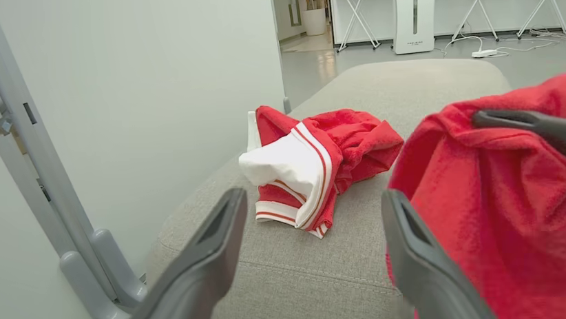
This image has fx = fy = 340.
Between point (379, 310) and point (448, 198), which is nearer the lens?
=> point (448, 198)
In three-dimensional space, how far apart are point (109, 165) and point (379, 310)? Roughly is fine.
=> 57 centimetres
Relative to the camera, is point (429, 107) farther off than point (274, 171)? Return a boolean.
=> true
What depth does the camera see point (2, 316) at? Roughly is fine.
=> 50 centimetres
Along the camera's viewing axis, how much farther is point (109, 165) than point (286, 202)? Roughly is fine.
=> 28 centimetres
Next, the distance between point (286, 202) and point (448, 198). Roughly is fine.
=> 24 centimetres
